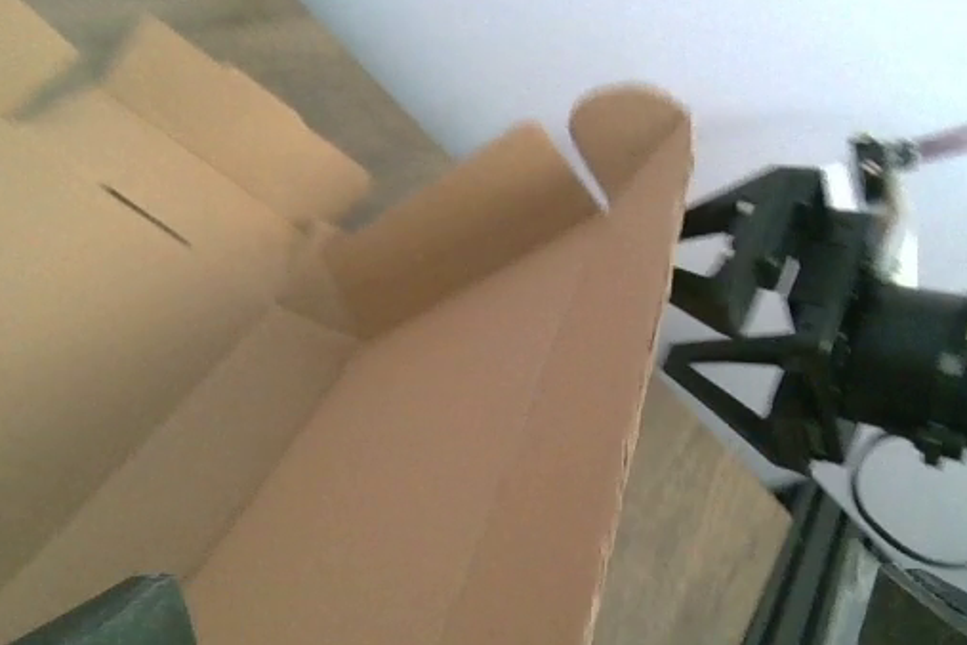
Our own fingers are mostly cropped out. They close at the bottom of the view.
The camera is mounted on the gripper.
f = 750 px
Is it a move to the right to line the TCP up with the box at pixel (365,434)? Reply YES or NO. NO
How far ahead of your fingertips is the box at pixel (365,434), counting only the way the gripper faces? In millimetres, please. 224 mm
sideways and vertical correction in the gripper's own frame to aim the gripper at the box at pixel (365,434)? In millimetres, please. left 73 mm, then down 110 mm
